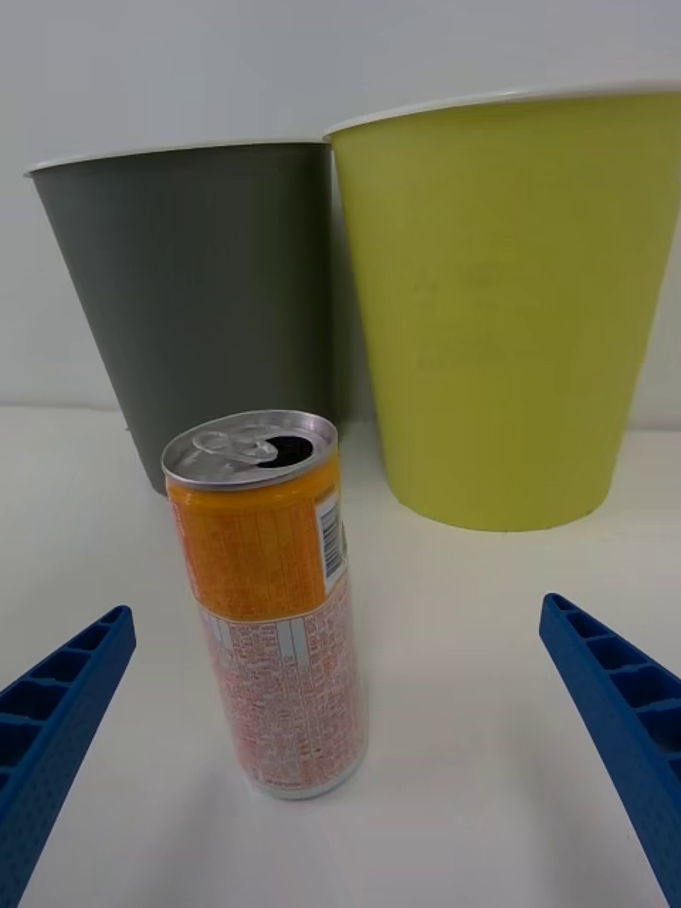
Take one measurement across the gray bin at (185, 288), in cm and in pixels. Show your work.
True size: about 17.1 cm
Opposite edges: (92, 332), (328, 239)
Apparent size = sqrt((328 - 92)^2 + (332 - 239)^2) = 254 px
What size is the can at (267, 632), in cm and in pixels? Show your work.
True size: about 13.5 cm
Opposite edges: (246, 413), (284, 796)
Apparent size = sqrt((284 - 246)^2 + (796 - 413)^2) = 385 px
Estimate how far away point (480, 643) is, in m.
0.262
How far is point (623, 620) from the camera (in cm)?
26.7
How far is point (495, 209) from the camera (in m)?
0.249
